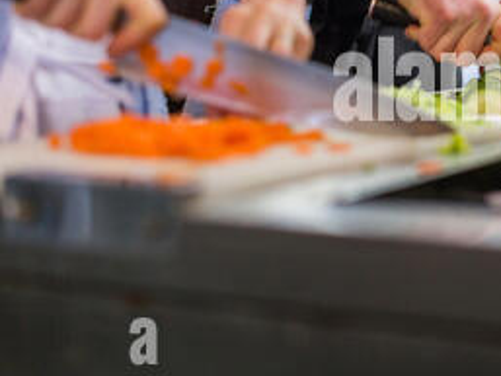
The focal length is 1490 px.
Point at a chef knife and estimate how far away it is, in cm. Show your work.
Position in the image: (268, 84)
Edge pixels: (123, 57), (447, 131)
Size in the image = sqrt((447 - 123)^2 + (131 - 57)^2) = 332 px
True size ≈ 22.8 cm
Depth = focal length * true size / size in the image = 1490 * 22.8 / 332 = 102.3 cm
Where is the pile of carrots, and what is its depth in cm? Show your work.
Position in the image: (188, 139)
Edge pixels: (51, 139), (344, 147)
Size in the image = sqrt((344 - 51)^2 + (147 - 139)^2) = 293 px
True size ≈ 18.6 cm
Depth = focal length * true size / size in the image = 1490 * 18.6 / 293 = 94.6 cm
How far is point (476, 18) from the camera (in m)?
1.234
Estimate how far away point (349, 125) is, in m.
1.037
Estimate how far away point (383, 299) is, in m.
0.815
